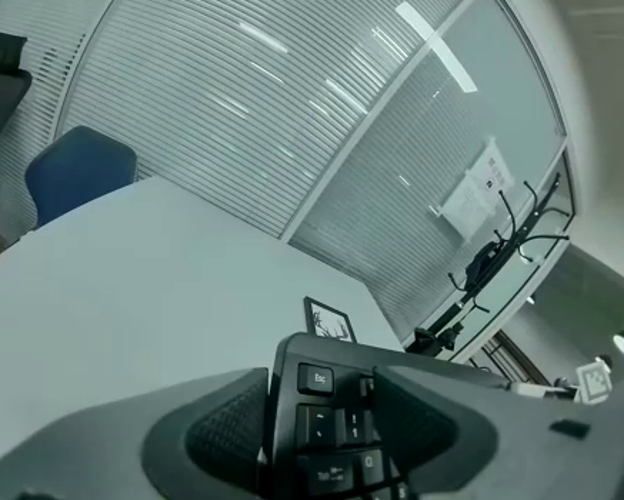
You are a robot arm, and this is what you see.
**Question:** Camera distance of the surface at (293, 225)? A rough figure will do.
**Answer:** approximately 84 centimetres

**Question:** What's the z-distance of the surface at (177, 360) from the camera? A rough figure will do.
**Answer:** approximately 25 centimetres

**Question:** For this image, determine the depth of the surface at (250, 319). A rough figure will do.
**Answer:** approximately 41 centimetres

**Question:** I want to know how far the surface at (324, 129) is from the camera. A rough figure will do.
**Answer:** approximately 71 centimetres

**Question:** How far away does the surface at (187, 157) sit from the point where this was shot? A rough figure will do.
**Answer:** approximately 67 centimetres

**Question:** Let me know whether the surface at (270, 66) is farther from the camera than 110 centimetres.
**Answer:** nope

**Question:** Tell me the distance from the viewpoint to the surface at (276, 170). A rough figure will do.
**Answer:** approximately 75 centimetres

